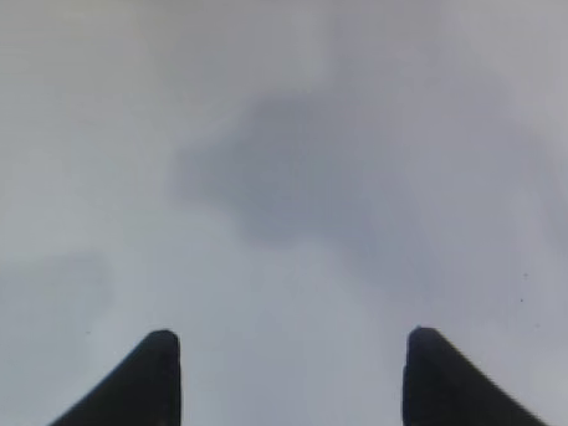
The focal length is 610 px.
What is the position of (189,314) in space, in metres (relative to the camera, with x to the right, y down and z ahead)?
(-0.037, 0.040, 0.241)

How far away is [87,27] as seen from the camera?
0.252m

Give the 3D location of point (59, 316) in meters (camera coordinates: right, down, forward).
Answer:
(-0.085, 0.039, 0.233)

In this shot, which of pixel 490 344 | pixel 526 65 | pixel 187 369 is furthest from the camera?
pixel 526 65

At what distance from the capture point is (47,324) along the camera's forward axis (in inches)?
9.14

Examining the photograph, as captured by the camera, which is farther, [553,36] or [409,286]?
[553,36]

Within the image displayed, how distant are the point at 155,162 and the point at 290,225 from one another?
0.199ft

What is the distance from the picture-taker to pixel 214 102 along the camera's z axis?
0.256 m

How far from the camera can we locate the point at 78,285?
236mm

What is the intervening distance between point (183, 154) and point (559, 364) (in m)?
0.182

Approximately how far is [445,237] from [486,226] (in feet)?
0.065

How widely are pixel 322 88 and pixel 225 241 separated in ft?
0.258

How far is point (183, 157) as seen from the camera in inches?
9.86

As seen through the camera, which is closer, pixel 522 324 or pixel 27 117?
pixel 27 117

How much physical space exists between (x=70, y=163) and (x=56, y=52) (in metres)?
0.046

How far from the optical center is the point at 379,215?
10.23 inches

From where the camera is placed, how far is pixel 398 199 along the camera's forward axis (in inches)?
10.32

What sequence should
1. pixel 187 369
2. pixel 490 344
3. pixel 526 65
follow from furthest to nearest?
pixel 526 65 > pixel 490 344 > pixel 187 369

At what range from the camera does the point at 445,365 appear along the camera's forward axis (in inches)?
3.95

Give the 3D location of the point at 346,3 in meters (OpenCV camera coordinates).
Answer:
(0.028, -0.093, 0.273)

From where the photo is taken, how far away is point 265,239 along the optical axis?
250 mm

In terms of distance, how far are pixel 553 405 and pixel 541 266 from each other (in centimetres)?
5.8

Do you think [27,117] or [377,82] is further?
[377,82]
